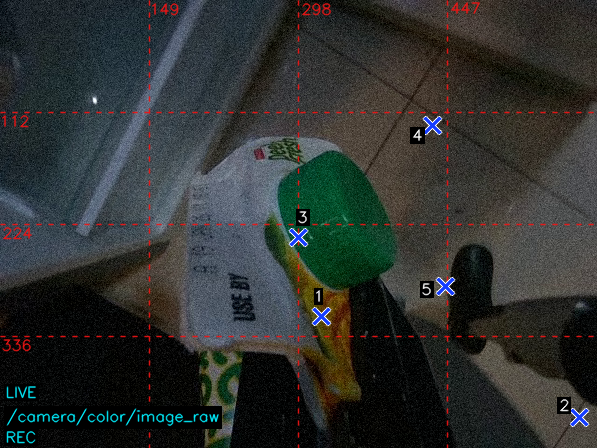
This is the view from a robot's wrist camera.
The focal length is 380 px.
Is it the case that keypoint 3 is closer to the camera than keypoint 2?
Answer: yes
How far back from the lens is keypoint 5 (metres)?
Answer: approximately 0.701 metres
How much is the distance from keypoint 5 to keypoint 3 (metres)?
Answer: approximately 0.691 metres
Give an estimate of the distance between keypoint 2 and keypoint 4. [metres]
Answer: approximately 0.595 metres
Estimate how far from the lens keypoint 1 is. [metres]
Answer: approximately 0.071 metres
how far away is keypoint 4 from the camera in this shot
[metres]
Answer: approximately 0.693 metres
